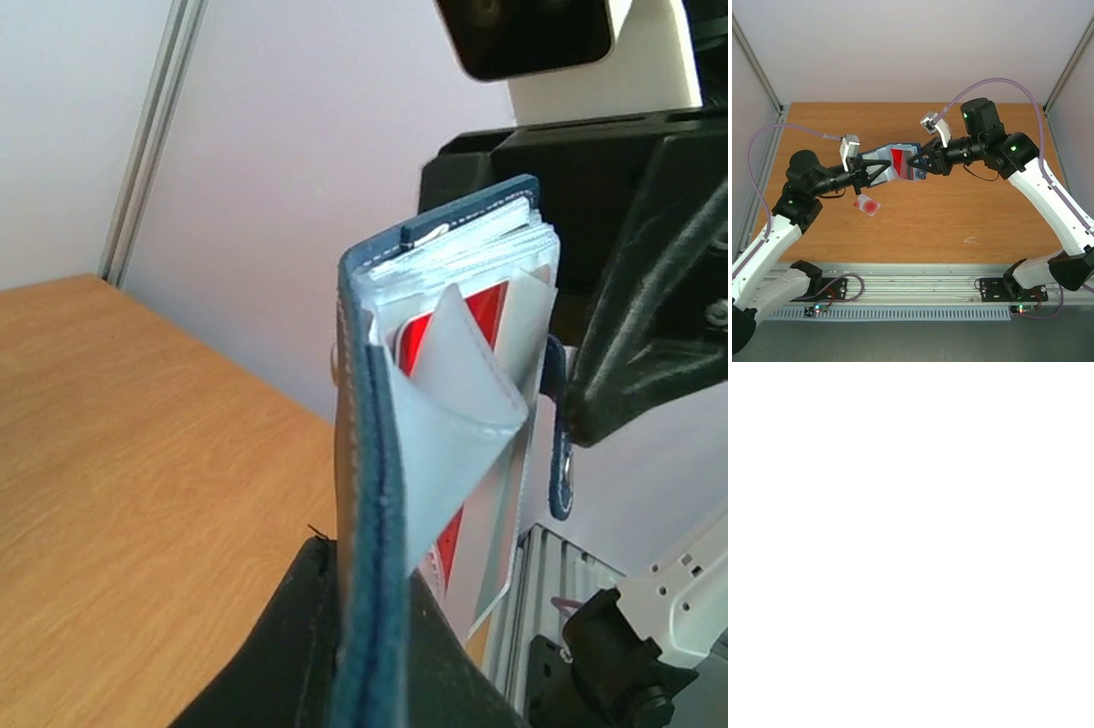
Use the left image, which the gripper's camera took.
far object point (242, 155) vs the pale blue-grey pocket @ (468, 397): point (242, 155)
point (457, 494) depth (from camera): 0.091 m
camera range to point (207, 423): 0.692 m
